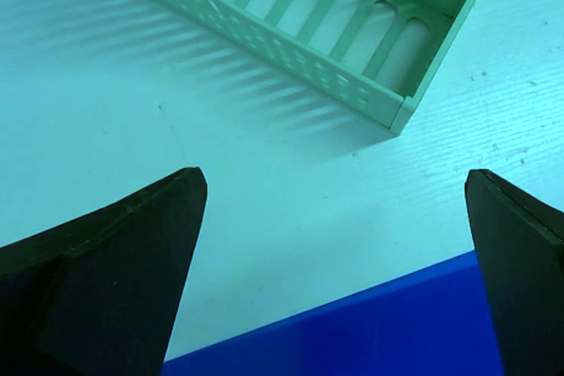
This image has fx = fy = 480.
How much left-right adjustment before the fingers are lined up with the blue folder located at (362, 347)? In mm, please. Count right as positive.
11

